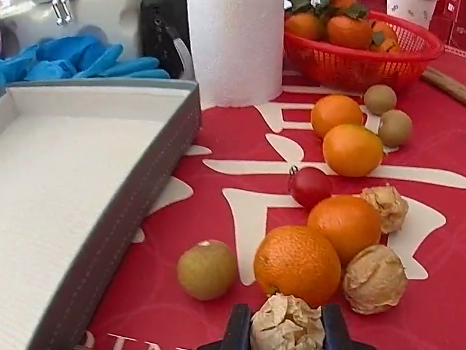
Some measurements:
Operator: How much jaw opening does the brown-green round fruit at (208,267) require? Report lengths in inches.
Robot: About 1.1 in across.
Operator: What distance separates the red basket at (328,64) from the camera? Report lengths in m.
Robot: The camera is 0.284 m from the red basket at (328,64).
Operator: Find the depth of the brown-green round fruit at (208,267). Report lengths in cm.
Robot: It's 15.3 cm away.
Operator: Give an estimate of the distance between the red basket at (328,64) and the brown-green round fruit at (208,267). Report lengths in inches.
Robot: Estimated: 8.3 in.
